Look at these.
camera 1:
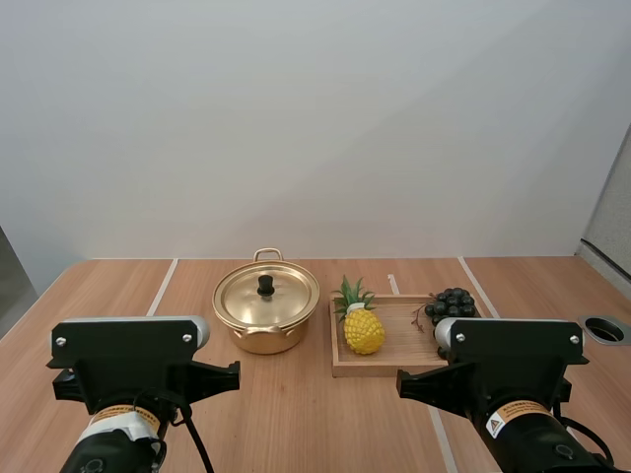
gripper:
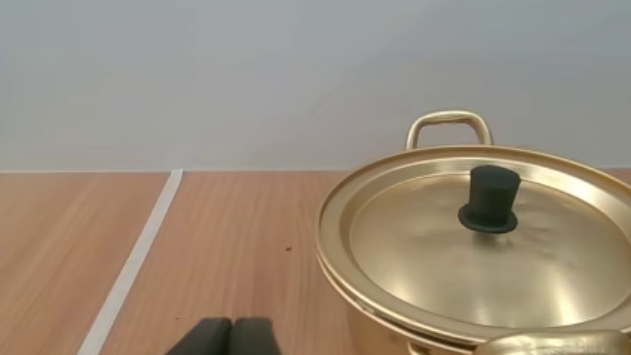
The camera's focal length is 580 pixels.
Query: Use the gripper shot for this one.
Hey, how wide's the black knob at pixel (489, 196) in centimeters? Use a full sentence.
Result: For the black knob at pixel (489, 196), the width is 2.0 cm.
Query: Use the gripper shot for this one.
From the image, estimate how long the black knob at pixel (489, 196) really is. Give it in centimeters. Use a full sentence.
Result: A ruler laid along the black knob at pixel (489, 196) would read about 3.1 cm.
